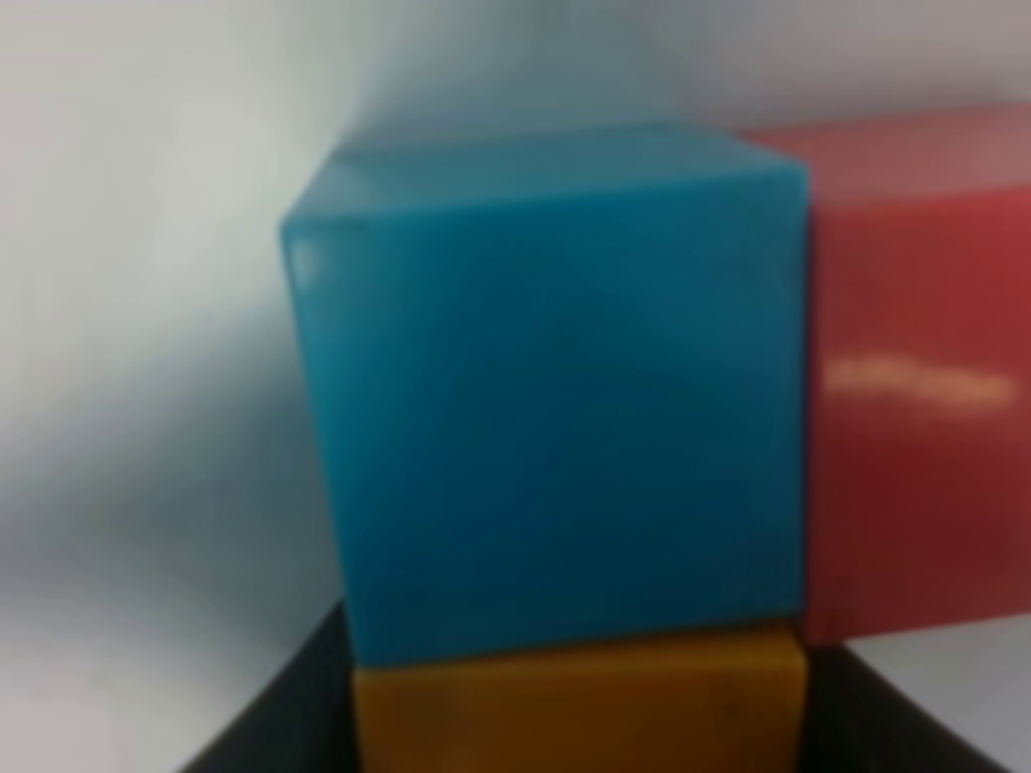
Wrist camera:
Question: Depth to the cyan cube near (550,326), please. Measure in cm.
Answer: Around 8.9 centimeters.

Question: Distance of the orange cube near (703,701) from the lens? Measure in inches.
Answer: Around 4.1 inches.

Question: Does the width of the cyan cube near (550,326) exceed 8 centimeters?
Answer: Nope.

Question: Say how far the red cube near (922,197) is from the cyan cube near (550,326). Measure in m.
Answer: Around 0.035 meters.

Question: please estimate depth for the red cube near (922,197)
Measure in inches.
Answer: Around 3.5 inches.

